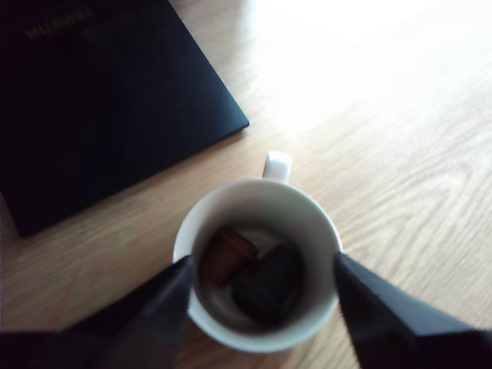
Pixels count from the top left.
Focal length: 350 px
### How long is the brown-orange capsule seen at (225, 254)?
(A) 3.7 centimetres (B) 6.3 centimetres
A

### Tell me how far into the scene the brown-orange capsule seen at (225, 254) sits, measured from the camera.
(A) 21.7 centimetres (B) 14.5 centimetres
A

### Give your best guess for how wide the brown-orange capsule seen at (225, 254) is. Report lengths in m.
0.025 metres

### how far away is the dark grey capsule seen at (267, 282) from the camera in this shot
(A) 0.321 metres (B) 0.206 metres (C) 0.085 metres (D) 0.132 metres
B

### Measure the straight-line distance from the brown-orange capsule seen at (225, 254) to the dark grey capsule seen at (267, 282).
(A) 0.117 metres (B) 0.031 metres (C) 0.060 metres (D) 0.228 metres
B

